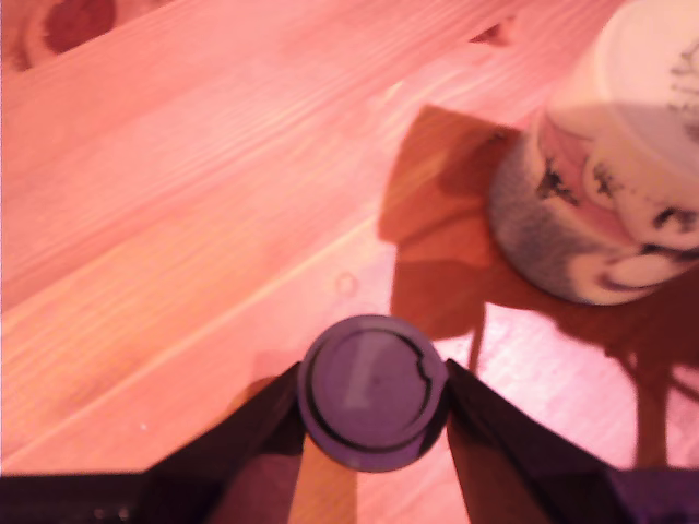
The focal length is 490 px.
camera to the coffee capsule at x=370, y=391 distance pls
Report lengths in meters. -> 0.121 m.
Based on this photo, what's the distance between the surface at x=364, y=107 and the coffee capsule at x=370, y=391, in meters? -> 0.149 m.
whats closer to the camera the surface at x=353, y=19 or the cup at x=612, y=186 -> The cup at x=612, y=186.
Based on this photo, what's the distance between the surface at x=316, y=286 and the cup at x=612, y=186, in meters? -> 0.110 m.
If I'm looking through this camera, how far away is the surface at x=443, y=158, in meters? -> 0.222 m.
